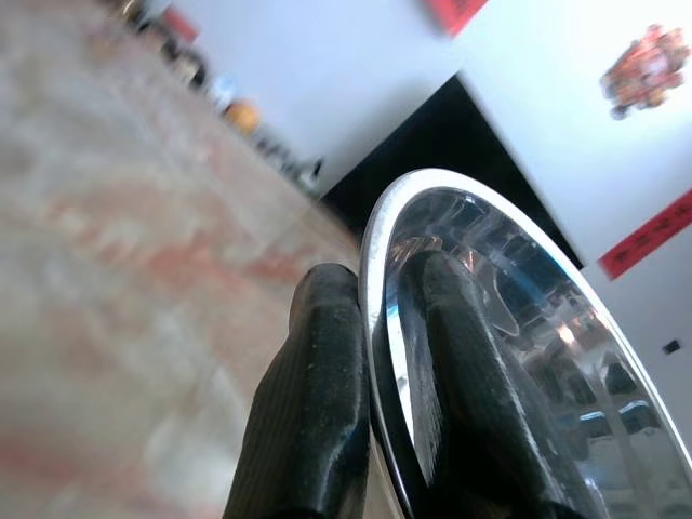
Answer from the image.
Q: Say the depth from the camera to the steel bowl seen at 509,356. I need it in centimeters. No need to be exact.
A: I'd estimate 7 centimeters.
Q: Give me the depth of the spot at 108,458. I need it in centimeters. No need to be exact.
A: I'd say 20 centimeters.
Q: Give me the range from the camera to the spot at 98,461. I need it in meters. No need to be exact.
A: That's 0.20 meters.
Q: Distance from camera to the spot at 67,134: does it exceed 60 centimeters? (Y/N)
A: N.
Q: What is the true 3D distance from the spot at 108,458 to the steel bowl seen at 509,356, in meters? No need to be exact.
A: Around 0.21 meters, point to point.
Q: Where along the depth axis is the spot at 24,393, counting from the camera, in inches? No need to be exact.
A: Around 8 inches.
